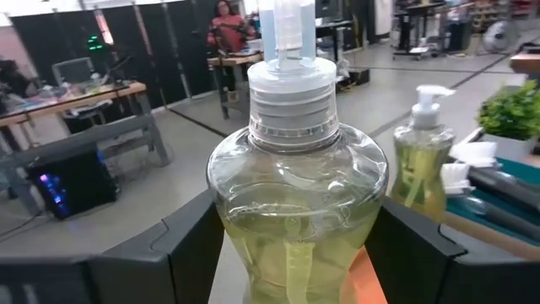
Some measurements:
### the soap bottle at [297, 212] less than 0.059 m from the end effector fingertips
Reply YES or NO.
YES.

